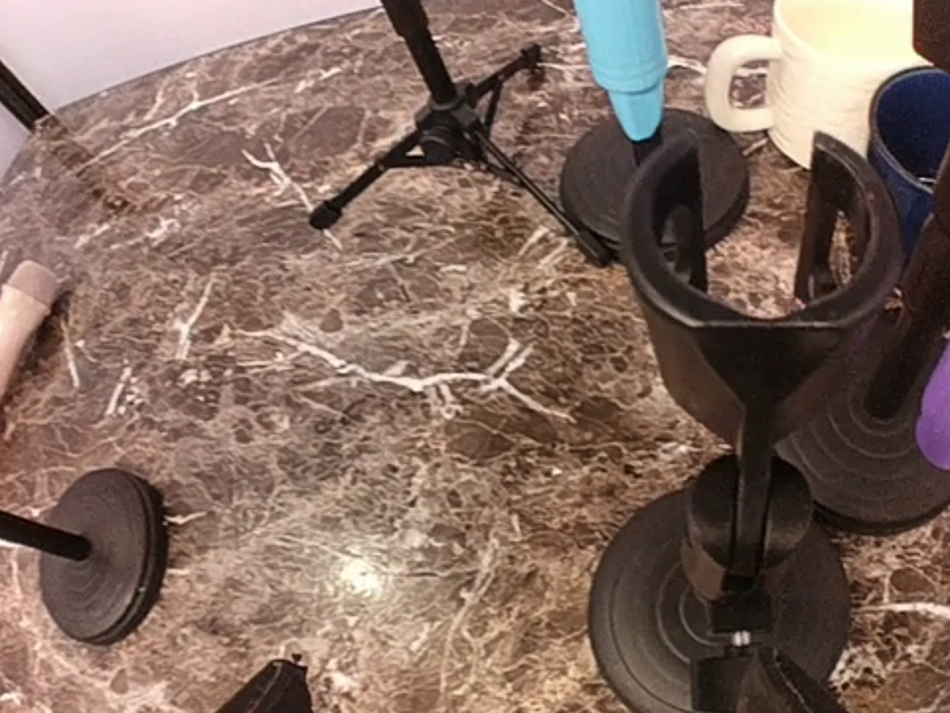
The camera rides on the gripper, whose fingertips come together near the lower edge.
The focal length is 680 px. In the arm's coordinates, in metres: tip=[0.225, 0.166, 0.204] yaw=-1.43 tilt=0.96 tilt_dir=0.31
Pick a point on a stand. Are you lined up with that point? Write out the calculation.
Stand: pixel (451, 131)
Where the gripper would land if it went straight down: (633, 693)
Offset right in the image ≈ -0.078 m
Offset up in the image ≈ 0.286 m
Image right, in the arm's axes = (cos(yaw), sin(yaw)) = (cos(-1.43), sin(-1.43)) = (0.140, -0.990)
Image up, in the arm's axes = (-sin(yaw), cos(yaw)) = (0.990, 0.140)
Move = offset right × image right + offset up × image up = -0.078 × (0.140, -0.990) + 0.286 × (0.990, 0.140) = (0.272, 0.117) m
New position = tip + move = (0.225, 0.166) + (0.272, 0.117) = (0.497, 0.283) m
Distance to move = √(0.272² + 0.117²) = 0.296 m
Lined up (within 0.02 m)? 0.296 ≥ 0.02, so no
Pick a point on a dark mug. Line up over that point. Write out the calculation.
Dark mug: pixel (915, 107)
Where the gripper would land if it went straight down: (633, 693)
Offset right in the image ≈ 0.167 m
Offset up in the image ≈ 0.244 m
Image right, in the arm's axes = (cos(yaw), sin(yaw)) = (cos(-1.43), sin(-1.43)) = (0.140, -0.990)
Image up, in the arm's axes = (-sin(yaw), cos(yaw)) = (0.990, 0.140)
Move = offset right × image right + offset up × image up = 0.167 × (0.140, -0.990) + 0.244 × (0.990, 0.140) = (0.265, -0.131) m
New position = tip + move = (0.225, 0.166) + (0.265, -0.131) = (0.490, 0.035) m
Distance to move = √(0.265² + (-0.131)²) = 0.296 m
Lined up to begin with (within 0.02 m)? 0.296 ≥ 0.02, so no
